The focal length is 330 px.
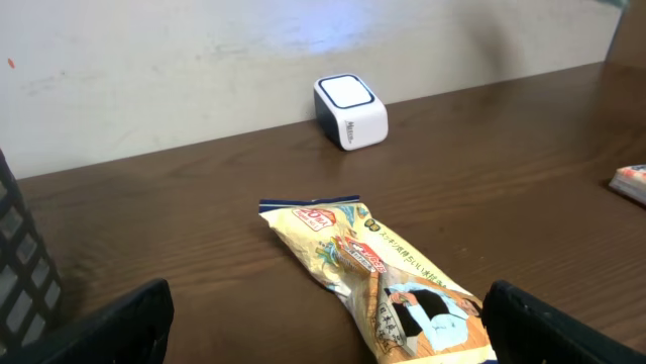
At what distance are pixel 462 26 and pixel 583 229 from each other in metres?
0.482

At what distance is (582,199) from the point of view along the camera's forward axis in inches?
15.14

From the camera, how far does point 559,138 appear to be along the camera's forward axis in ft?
1.694

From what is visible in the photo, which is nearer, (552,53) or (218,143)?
(218,143)

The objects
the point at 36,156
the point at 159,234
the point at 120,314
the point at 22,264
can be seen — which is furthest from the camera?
the point at 36,156

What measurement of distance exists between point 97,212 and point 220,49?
0.300 m

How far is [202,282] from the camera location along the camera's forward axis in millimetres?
315

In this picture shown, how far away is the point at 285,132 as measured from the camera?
593mm

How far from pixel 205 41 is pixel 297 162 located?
0.238 meters

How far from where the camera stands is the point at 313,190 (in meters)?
0.435

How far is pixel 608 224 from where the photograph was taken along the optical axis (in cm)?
34.6

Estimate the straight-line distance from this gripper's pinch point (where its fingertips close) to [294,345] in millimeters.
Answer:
187

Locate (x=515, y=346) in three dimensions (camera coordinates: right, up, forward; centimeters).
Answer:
(4.7, -4.1, 8.0)

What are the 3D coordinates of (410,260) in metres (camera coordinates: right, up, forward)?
(0.074, -0.068, 0.288)

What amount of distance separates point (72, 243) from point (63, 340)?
1.288ft

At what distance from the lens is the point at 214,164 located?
510 mm

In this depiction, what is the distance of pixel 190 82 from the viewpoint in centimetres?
53.0

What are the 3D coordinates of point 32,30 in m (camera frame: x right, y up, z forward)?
(-0.390, 0.202, 0.432)

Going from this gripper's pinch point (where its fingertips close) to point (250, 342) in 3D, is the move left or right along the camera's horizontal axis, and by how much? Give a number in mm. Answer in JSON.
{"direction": "left", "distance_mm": 59}

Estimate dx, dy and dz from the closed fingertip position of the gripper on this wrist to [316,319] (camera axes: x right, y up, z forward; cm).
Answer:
(-0.7, -8.0, 17.9)

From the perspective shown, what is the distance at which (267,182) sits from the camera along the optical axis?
1.504 ft

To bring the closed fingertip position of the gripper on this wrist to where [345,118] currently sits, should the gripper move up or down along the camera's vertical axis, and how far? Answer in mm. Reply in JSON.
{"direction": "up", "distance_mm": 129}

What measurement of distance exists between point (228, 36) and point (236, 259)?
0.364m

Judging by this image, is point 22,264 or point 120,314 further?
point 22,264

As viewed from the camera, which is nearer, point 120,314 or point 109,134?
point 120,314

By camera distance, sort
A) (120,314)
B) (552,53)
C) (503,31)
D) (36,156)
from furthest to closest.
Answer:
(552,53) > (503,31) > (36,156) > (120,314)

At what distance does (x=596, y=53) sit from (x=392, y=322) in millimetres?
1006
